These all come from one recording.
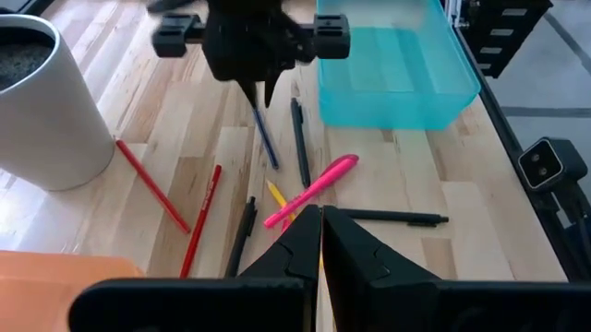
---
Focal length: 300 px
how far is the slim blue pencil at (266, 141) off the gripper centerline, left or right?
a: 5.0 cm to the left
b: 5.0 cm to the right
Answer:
a
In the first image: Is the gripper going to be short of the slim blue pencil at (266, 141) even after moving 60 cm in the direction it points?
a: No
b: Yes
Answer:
a
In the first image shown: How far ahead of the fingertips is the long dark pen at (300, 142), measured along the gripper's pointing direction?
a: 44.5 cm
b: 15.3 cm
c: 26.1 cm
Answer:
c
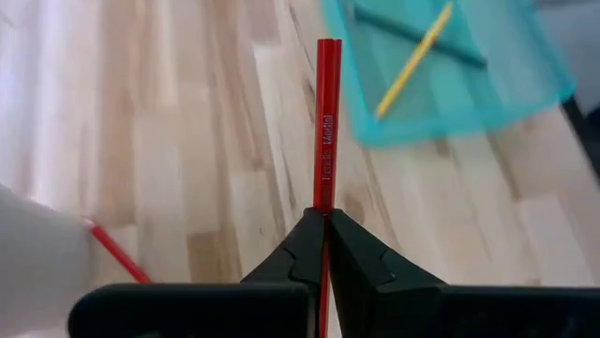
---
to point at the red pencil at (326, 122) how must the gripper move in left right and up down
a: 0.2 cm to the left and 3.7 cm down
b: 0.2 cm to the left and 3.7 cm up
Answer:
b
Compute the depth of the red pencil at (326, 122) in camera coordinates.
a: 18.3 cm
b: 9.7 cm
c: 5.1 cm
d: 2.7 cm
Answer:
b
